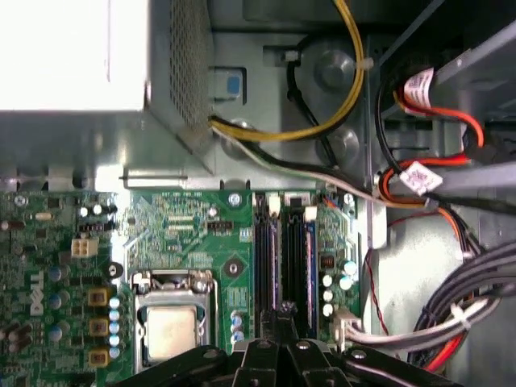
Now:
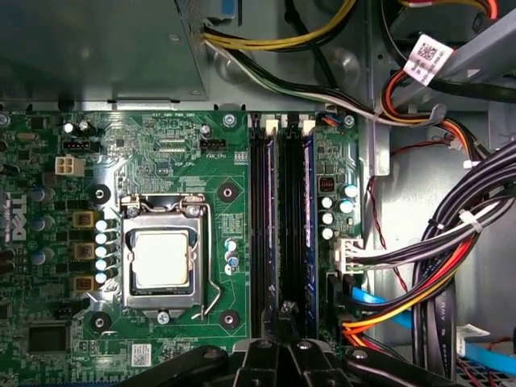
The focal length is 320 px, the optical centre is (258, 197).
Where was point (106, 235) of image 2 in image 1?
[118, 310]
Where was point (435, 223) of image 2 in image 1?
[428, 313]
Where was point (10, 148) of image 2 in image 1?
[28, 227]
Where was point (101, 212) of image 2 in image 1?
[114, 288]
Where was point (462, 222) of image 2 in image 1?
[453, 316]
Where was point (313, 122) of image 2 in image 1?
[314, 208]
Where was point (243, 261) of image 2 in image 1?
[247, 333]
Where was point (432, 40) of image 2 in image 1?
[424, 169]
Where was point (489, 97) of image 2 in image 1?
[478, 208]
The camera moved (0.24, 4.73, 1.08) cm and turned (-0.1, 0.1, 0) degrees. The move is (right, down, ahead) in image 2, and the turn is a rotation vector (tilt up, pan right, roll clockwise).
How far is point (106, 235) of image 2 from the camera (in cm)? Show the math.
In image 1: (118, 310)
Lens distortion: small
Without the rotation = (118, 310) rotated by (0.1, -0.1, 0) degrees = (117, 309)
Disparity in y = 309 - 235 = 74 px
Pixels from centre = 309 - 197 = 112 px
Depth = (focal length × move down - pixels from centre × move ahead) / disparity = (320 × 4.73 - 112 × 1.08) / 74 = (1513.6 - 120.96) / 74 = 1392.64 / 74 = 18.8 cm
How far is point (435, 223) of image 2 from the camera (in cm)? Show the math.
In image 1: (428, 313)
Lens distortion: small
Without the rotation = (428, 313) rotated by (0.1, -0.1, 0) degrees = (427, 312)
Disparity in y = 312 - 223 = 89 px
Pixels from centre = 312 - 197 = 115 px
Depth = (focal length × move down - pixels from centre × move ahead) / disparity = (320 × 4.73 - 115 × 1.08) / 89 = (1513.6 - 124.2) / 89 = 1389.4 / 89 = 15.6 cm
